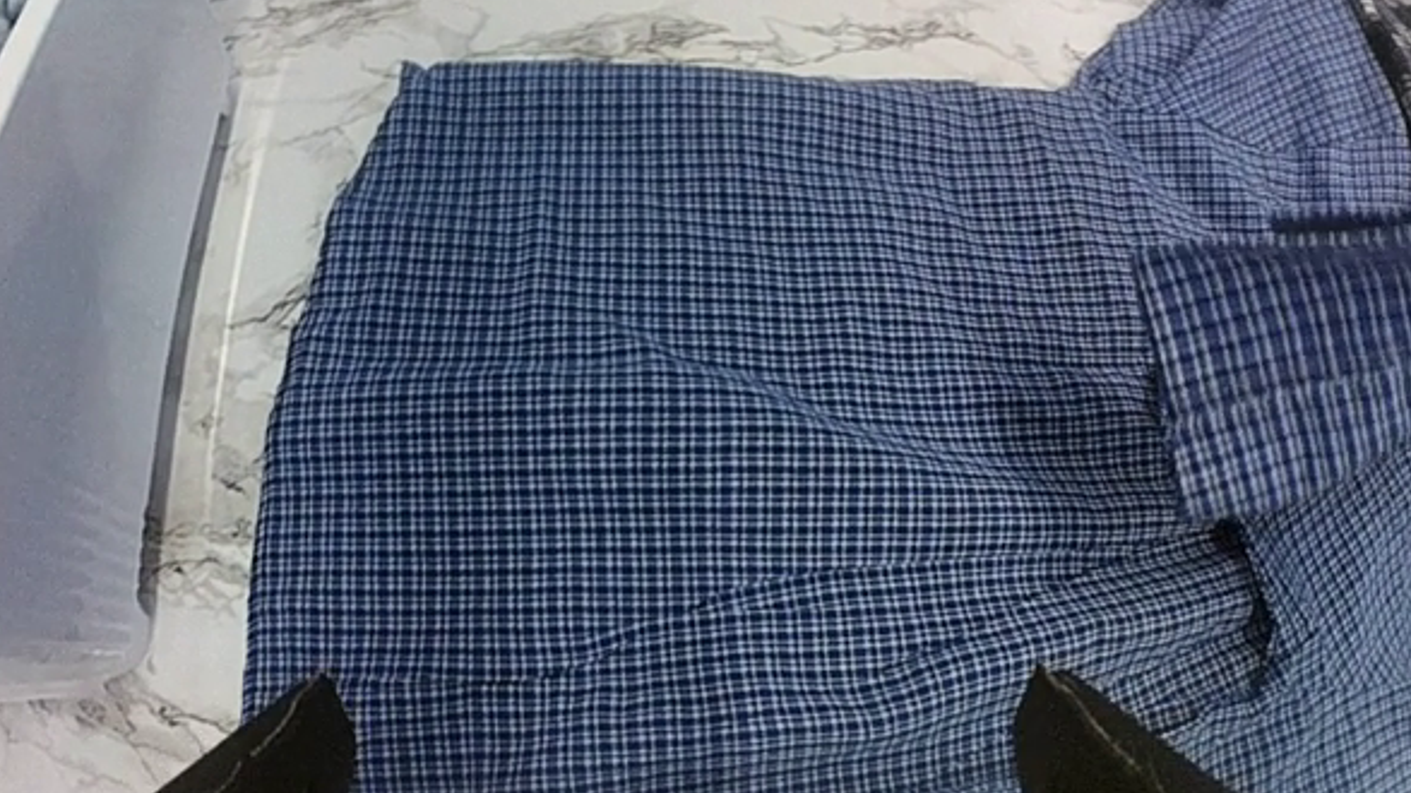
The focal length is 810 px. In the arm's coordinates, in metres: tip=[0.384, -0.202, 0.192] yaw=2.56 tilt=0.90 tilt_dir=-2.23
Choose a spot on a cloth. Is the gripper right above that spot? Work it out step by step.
Cloth: pixel (717, 440)
Spot straight below the gripper: (636, 710)
Gap right in the image: about 0.029 m
Gap up in the image: about 0.093 m
Image right, in the arm's axes = (cos(yaw), sin(yaw)) = (cos(2.56), sin(2.56)) = (-0.836, 0.549)
Image up, in the arm's axes = (-sin(yaw), cos(yaw)) = (-0.549, -0.836)
Move = gap right * image right + gap up * image up = 0.029 * (-0.836, 0.549) + 0.093 * (-0.549, -0.836) = (-0.075, -0.062) m
Target = tip + move = (0.384, -0.202) + (-0.075, -0.062) = (0.309, -0.264) m
Length of the move = sqrt((-0.075)^2 + (-0.062)^2) = 0.097 m
Lined up (within 0.02 m)? 0.097 >= 0.02, so no
